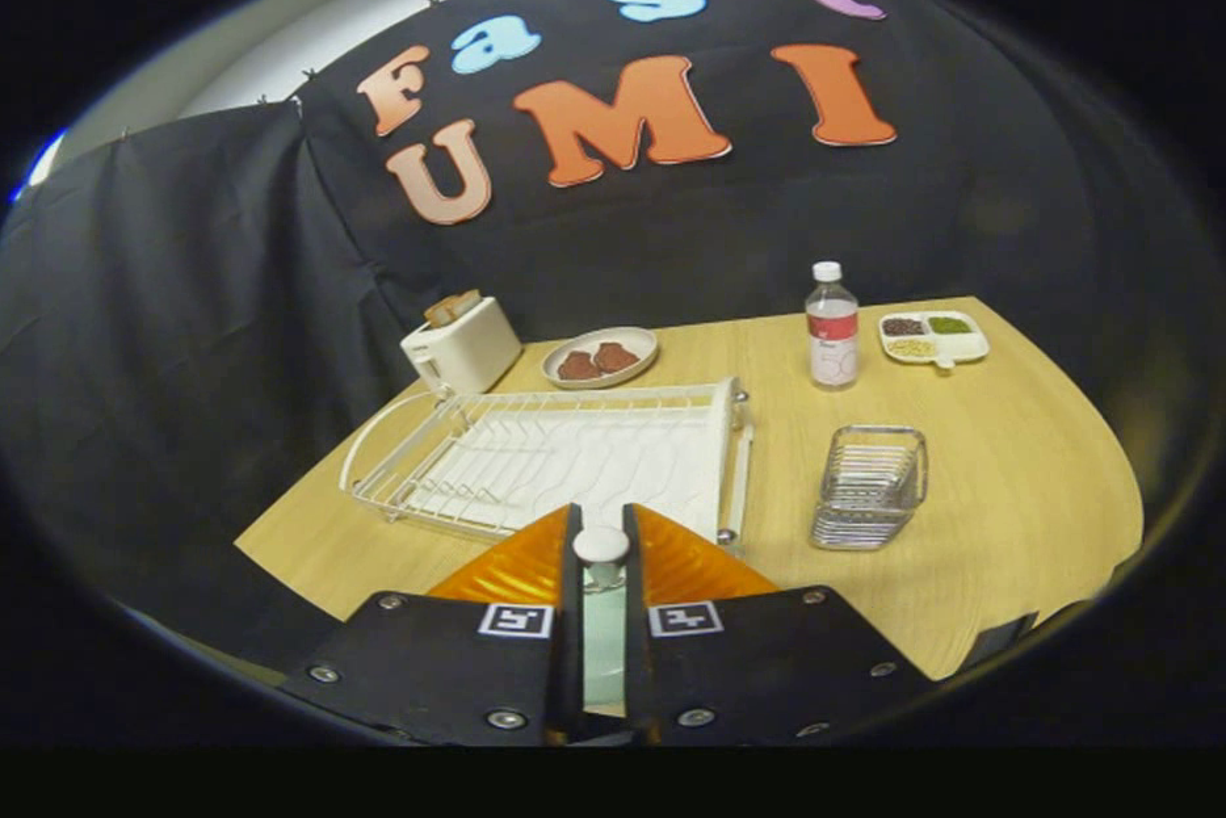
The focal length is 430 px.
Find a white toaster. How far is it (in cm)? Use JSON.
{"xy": [460, 347], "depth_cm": 67.0}
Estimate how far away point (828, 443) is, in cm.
40.2
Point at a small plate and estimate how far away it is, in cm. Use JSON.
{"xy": [645, 340], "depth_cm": 72.1}
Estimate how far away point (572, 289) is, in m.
0.905
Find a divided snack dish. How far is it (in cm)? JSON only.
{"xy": [933, 335], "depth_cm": 47.3}
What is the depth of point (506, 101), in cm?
70.2
